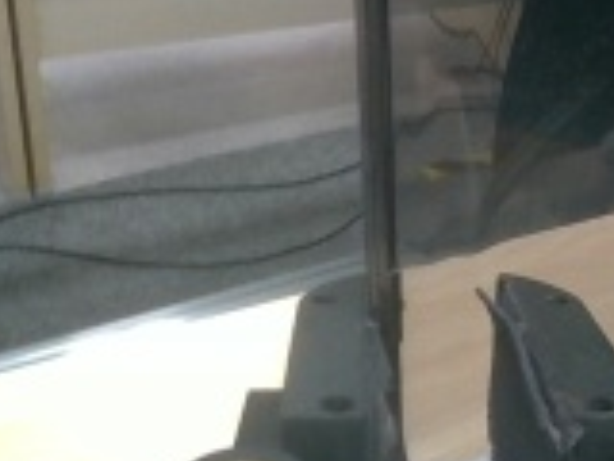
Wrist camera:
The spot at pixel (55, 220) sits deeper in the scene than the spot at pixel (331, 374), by 1.32 metres.
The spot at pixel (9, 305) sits 1.23 metres from the camera.
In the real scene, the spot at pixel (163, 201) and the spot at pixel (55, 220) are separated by 0.19 metres, point to point.
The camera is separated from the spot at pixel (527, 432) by 0.08 metres.
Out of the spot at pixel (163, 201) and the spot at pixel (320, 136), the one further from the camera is the spot at pixel (320, 136).
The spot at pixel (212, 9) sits 1.42 metres from the camera.
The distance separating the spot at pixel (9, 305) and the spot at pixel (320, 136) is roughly 0.74 metres.
